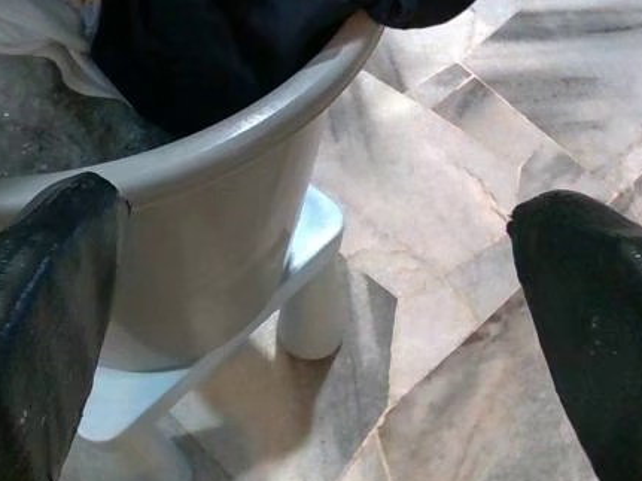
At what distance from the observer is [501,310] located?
0.865m

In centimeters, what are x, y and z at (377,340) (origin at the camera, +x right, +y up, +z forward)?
(7.6, -13.3, 82.5)

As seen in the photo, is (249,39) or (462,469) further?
(462,469)

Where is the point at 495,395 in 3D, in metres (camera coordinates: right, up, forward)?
(0.224, -0.199, 0.807)

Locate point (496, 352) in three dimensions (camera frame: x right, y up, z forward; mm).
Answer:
(235, -149, 835)

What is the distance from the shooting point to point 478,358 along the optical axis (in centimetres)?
82.8

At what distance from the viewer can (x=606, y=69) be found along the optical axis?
1.124 m

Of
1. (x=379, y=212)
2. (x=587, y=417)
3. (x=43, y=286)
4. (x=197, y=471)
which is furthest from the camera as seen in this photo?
(x=379, y=212)

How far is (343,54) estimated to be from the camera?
0.789 feet

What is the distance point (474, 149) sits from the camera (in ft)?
3.282

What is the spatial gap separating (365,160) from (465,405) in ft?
1.309

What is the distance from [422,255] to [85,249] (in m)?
0.835

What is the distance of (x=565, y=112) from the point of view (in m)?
1.061

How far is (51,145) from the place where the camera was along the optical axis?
24.2 centimetres

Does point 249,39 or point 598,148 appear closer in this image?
point 249,39

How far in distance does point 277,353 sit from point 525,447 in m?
0.327

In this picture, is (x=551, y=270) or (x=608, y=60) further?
(x=608, y=60)

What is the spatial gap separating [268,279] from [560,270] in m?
0.371

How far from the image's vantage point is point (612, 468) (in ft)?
0.266

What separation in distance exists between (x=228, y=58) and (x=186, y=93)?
2.3 cm

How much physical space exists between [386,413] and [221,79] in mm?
623

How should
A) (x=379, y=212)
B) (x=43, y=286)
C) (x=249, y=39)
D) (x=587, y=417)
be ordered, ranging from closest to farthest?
(x=43, y=286) < (x=587, y=417) < (x=249, y=39) < (x=379, y=212)

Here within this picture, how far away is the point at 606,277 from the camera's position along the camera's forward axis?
0.258 ft
